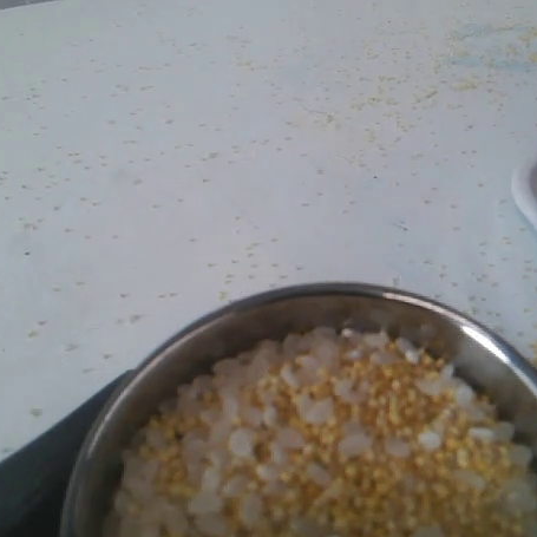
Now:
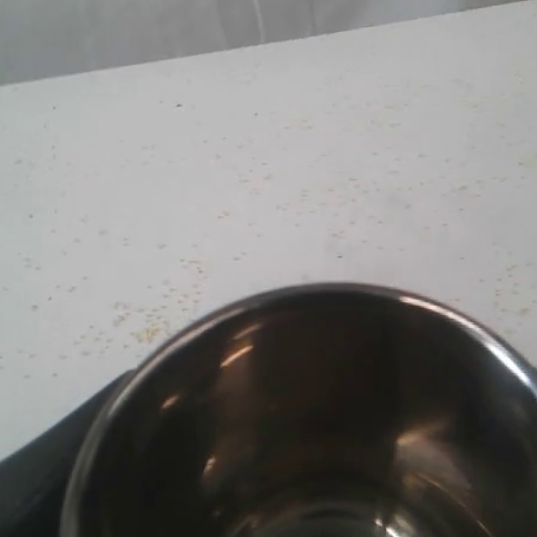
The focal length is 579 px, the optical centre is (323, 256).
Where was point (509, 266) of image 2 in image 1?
[250, 244]
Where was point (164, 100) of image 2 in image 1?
out of view
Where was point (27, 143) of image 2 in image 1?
out of view
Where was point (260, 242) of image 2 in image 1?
out of view
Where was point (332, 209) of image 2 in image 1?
[35, 192]
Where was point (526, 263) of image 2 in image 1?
[273, 239]
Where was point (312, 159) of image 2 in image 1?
[28, 134]
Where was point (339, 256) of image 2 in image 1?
[25, 252]
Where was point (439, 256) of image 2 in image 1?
[163, 240]
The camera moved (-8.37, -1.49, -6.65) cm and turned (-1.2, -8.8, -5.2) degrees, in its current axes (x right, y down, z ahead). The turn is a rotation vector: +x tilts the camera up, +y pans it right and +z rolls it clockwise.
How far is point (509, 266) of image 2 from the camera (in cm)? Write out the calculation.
Same point in image 1: (250, 244)
Lens distortion: small
With the camera's turn undone = (250, 244) rotated by (1.2, 8.8, 5.2) degrees = (341, 229)
Shift in x = 341 − 509 = -168 px
Pixels from centre = 341 − 323 = 18 px
Depth = (focal length × move right − pixels from centre × move ahead) / shift = (579 × (-8.37) − 18 × (-6.65)) / (-168) = (-4846.23 − (-119.7)) / (-168) = -4726.53 / (-168) = 28.1 cm
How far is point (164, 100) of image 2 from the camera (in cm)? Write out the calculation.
Same point in image 1: out of view, so can't triangulate
Depth ≈ 44.3 cm
